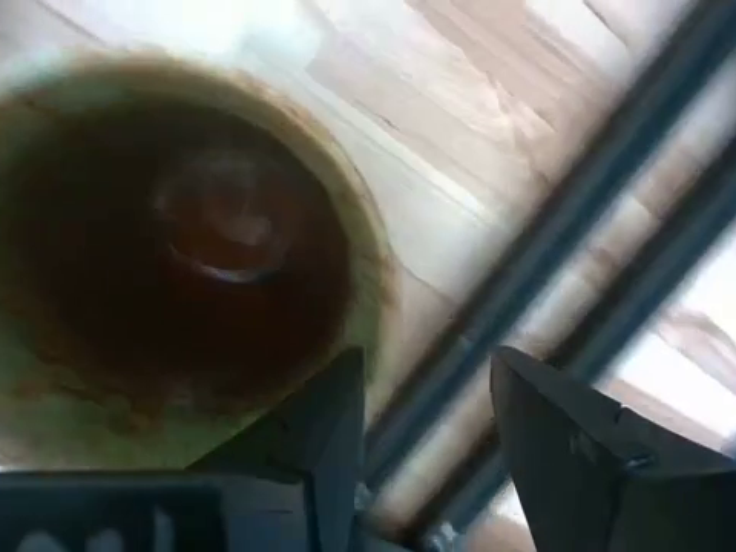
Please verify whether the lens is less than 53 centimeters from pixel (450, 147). yes
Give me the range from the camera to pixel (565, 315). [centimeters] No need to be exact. 24 centimeters
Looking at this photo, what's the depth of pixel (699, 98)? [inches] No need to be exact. 8 inches
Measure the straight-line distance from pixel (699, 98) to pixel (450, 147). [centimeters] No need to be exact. 11 centimeters
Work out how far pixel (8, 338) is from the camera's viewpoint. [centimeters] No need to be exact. 12 centimeters
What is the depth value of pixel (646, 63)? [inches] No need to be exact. 8 inches
